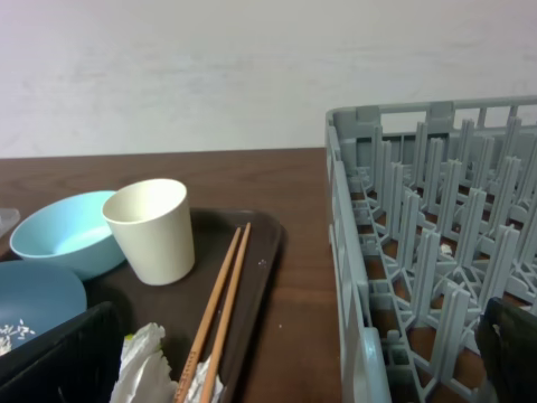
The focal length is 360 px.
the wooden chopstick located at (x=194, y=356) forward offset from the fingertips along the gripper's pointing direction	12.6 centimetres
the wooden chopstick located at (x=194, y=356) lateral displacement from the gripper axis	7.6 centimetres to the left
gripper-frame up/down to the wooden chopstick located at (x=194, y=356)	14.9 centimetres down
